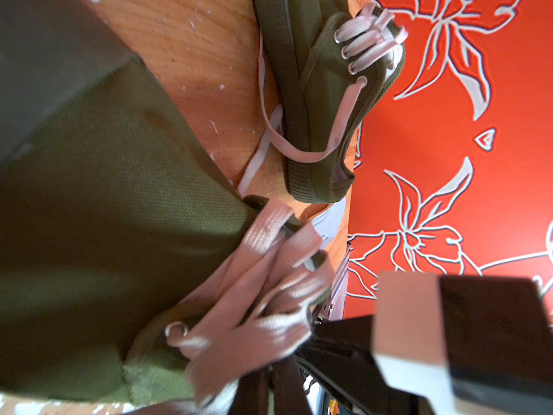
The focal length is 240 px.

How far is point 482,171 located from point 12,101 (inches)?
Just about 28.1 inches.

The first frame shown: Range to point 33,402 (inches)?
Estimated at 3.9 inches.

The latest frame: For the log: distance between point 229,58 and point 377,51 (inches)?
Approximately 4.2 inches.

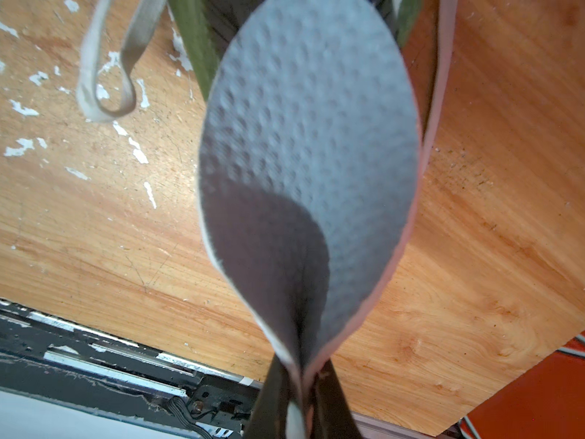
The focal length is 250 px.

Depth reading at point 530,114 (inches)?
It's 6.2 inches away.

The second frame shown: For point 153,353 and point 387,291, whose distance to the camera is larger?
It's point 153,353.

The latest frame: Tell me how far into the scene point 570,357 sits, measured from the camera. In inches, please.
12.2 inches.

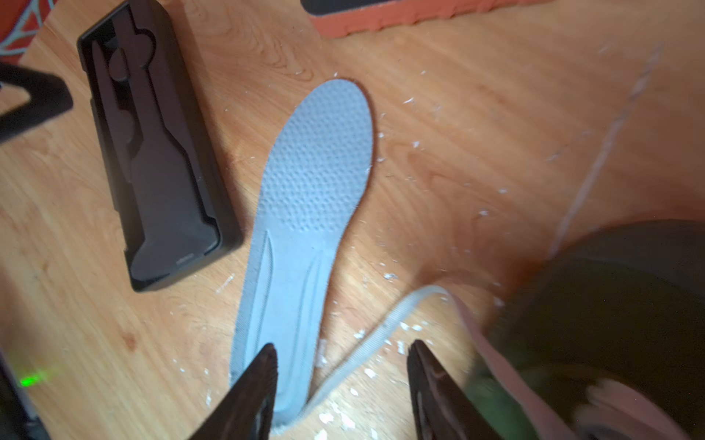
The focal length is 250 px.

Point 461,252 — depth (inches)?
I'd say 6.6 inches.

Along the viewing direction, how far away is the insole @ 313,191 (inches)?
7.3 inches.

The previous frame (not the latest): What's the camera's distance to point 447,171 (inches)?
About 6.8 inches from the camera.

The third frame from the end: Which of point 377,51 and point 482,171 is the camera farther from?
Point 482,171 is deeper.

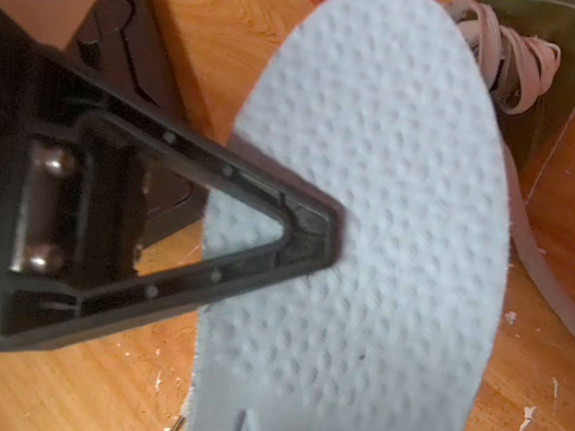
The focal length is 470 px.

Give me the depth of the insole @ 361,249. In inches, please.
5.1 inches, roughly.

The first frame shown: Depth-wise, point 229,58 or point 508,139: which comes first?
Looks like point 229,58.

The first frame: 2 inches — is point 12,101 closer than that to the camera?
no

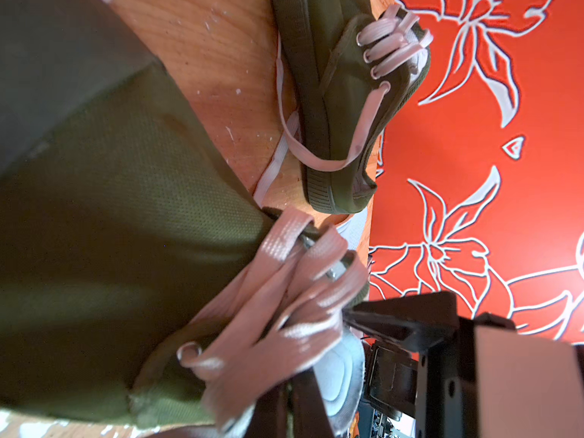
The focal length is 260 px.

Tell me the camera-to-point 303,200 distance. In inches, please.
Point 303,200 sits about 10.9 inches away.

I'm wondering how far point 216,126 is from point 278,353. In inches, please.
Somewhere around 4.9 inches.

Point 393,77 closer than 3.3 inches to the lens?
no

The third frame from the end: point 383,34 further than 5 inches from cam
yes

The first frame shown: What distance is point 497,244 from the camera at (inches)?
Approximately 22.0 inches.

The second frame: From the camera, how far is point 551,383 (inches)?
Maybe 12.4 inches.

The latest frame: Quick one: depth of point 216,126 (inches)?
Point 216,126 sits about 6.1 inches away.

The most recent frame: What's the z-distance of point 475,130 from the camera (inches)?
It's 21.6 inches away.

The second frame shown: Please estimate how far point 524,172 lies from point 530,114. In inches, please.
1.6 inches or so.

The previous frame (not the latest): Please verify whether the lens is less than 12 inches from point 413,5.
yes

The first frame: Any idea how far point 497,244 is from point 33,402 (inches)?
That's roughly 29.8 inches.

